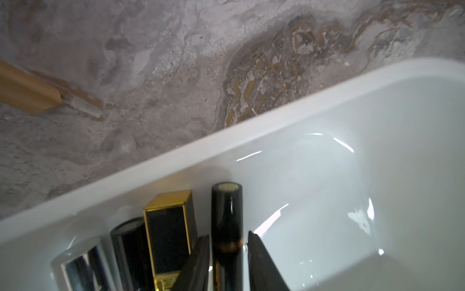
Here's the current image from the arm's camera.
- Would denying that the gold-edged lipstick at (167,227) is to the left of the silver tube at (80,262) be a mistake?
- No.
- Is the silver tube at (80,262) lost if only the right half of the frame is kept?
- Yes.
